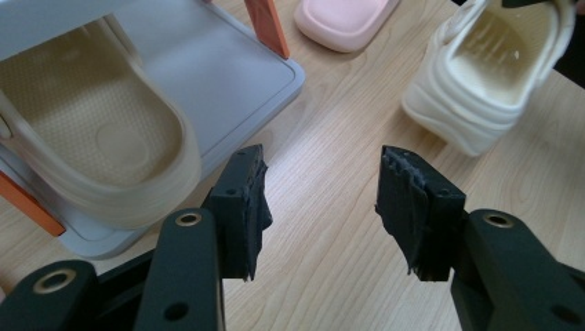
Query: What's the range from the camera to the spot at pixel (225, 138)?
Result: 24.6 centimetres
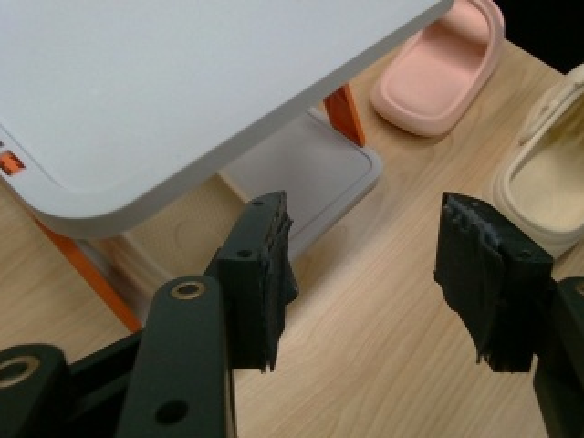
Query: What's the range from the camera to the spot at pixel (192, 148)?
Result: 13.5 centimetres
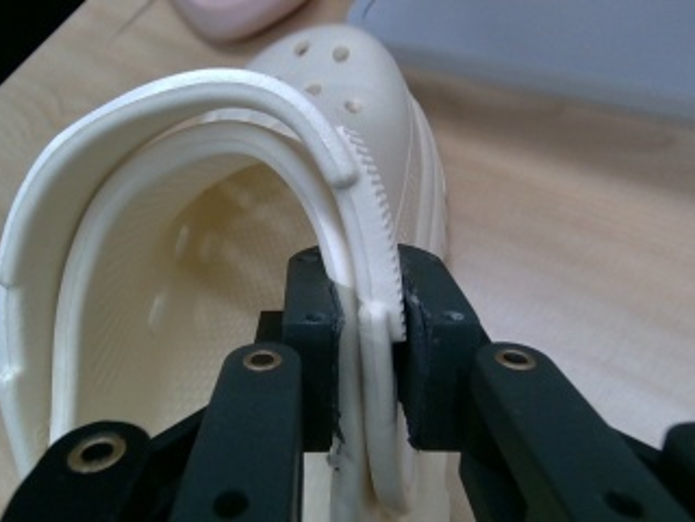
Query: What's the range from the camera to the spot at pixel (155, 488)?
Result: 5.9 centimetres
